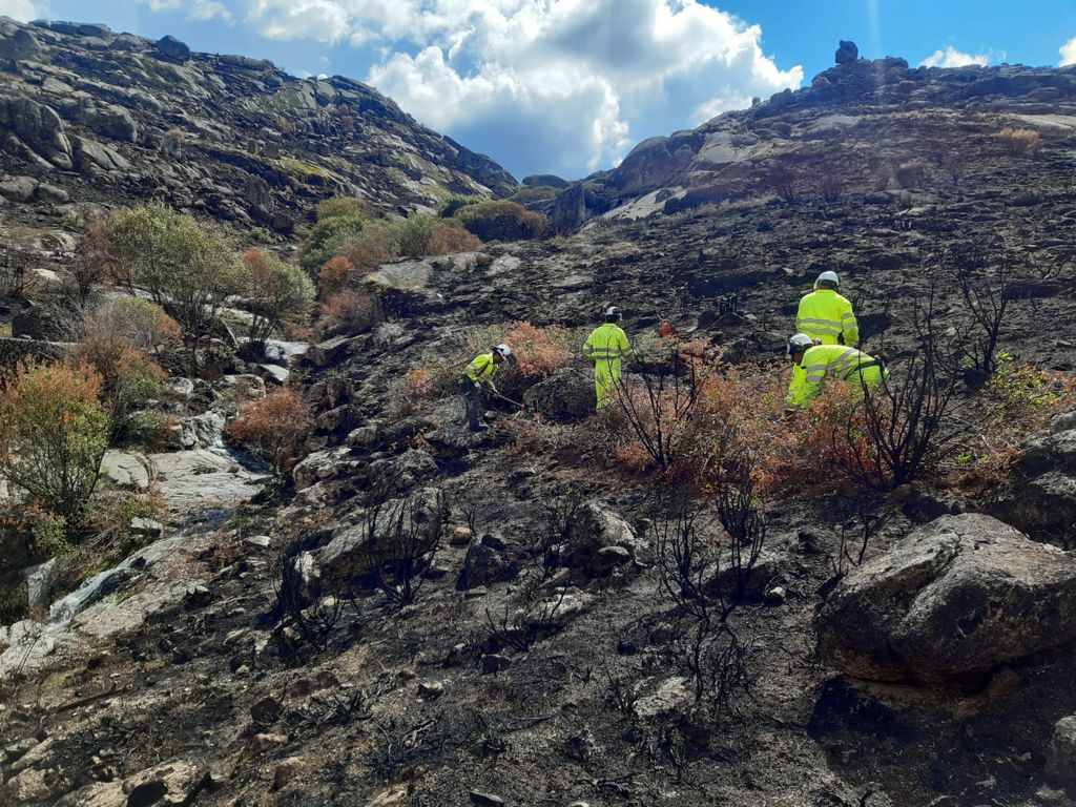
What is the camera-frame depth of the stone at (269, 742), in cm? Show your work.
Edges: (251, 742), (288, 742)
True span across the line of sight ≈ 23.8 cm
Apparent span = 288 − 251 = 37 px
Focal length ≈ 550 px
Depth = focal length × true span / apparent span = 550 × 23.8 / 37 = 353.8 cm
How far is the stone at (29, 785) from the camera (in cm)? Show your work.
Edges: (0, 792), (52, 792)
True span across the line of sight ≈ 34.0 cm
Apparent span = 52 − 0 = 52 px
Depth = focal length × true span / apparent span = 550 × 34.0 / 52 = 359.6 cm
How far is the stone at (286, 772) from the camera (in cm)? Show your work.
Edges: (271, 784), (304, 761)
True span across the line of sight ≈ 23.3 cm
Apparent span = √((304 − 271)² + (784 − 761)²) = 40 px
Depth = focal length × true span / apparent span = 550 × 23.3 / 40 = 320.4 cm
